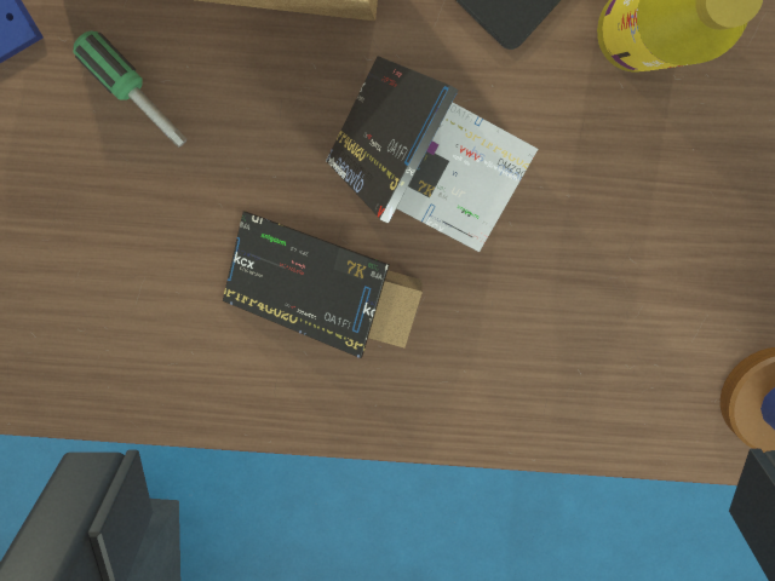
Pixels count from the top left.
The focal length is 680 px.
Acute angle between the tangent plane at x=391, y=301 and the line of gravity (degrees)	90
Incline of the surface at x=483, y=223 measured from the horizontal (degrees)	0
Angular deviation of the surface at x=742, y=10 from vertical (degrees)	90
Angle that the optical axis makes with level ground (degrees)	75
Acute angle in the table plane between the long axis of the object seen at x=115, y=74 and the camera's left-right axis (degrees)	48
